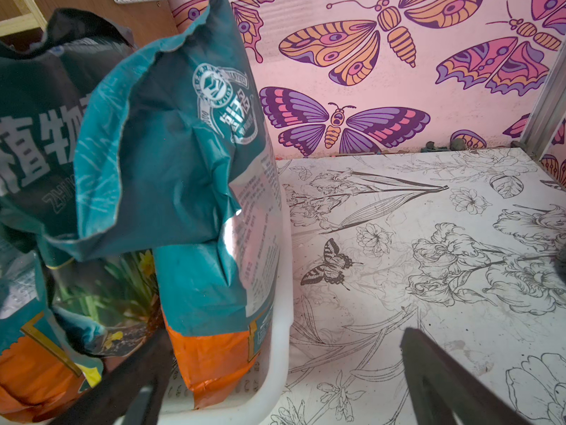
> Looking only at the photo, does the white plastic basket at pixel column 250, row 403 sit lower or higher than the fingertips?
lower
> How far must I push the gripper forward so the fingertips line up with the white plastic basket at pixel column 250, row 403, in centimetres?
2.4 cm
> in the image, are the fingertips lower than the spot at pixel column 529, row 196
yes
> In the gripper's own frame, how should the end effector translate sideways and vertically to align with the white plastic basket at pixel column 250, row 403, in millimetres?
left 25 mm, down 89 mm
